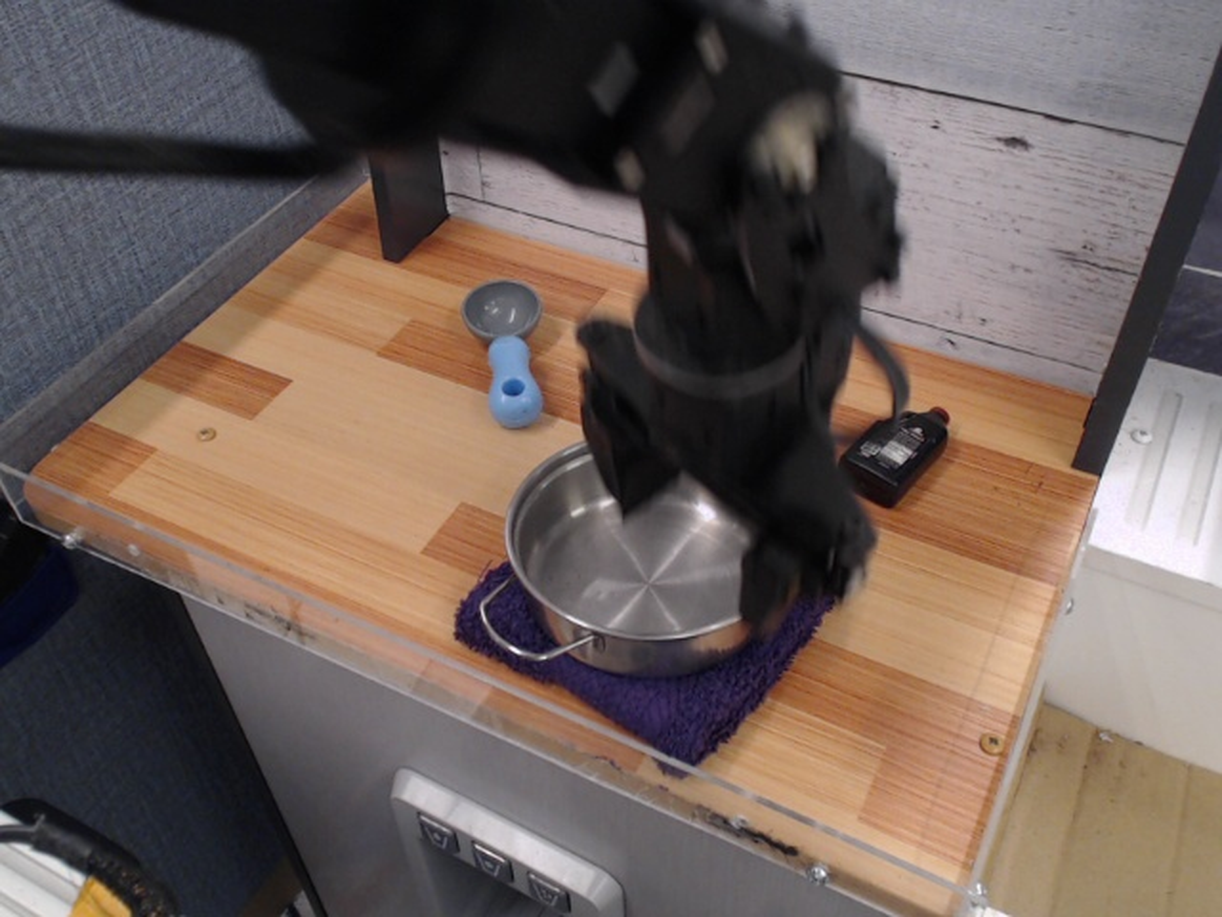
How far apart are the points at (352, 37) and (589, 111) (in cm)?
4.7
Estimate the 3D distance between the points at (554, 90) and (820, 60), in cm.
4.8
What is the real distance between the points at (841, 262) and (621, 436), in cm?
11.1
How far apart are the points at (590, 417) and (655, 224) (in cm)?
9.6
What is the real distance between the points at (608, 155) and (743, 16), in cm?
2.8
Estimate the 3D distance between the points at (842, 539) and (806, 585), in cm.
2.6
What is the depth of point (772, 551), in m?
0.297
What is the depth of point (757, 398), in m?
0.269
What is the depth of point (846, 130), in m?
0.199
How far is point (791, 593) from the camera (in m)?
0.298
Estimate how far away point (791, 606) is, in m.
0.306
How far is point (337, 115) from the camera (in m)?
0.148
